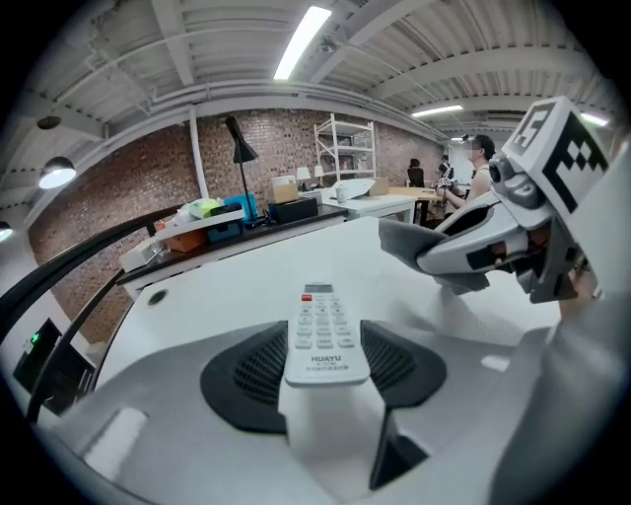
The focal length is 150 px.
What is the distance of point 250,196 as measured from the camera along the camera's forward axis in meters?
0.784

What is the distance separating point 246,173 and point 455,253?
8.773 ft

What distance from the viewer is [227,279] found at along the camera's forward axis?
0.272 metres

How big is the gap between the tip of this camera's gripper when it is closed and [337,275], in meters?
0.145

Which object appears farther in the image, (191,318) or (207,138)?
(207,138)

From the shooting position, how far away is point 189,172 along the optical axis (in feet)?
5.522

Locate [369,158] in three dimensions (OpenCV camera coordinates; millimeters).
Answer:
(1015, -1809, 2625)

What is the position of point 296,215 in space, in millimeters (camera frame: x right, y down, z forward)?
(-100, -148, 654)

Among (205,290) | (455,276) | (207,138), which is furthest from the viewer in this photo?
(207,138)

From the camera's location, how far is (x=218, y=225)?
1.711 ft

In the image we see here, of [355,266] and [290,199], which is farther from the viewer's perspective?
[290,199]

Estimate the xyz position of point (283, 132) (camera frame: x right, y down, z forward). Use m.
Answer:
(-0.593, -1.959, 2.100)

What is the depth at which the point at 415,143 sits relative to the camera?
3422mm

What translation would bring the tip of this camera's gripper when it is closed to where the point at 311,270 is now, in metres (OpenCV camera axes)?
(-0.022, -0.011, 0.167)

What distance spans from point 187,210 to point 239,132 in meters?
0.395

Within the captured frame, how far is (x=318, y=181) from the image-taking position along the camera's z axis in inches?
99.93

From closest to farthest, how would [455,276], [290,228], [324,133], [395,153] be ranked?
[455,276] → [290,228] → [324,133] → [395,153]

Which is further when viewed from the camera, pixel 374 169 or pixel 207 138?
pixel 374 169

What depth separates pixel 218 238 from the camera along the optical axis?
1.746ft

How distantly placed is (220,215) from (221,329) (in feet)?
1.530

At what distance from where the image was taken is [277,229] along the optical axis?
610mm

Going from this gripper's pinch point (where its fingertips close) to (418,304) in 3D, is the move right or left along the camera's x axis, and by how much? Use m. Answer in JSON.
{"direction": "right", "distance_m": 0.126}

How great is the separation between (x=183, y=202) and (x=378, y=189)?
2.667m

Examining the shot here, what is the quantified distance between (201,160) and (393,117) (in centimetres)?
427.4

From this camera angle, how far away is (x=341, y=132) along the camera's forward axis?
7.604 ft

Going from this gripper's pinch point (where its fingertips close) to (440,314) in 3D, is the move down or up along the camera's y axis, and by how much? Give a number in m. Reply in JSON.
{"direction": "down", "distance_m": 0.031}

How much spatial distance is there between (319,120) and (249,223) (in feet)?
9.156
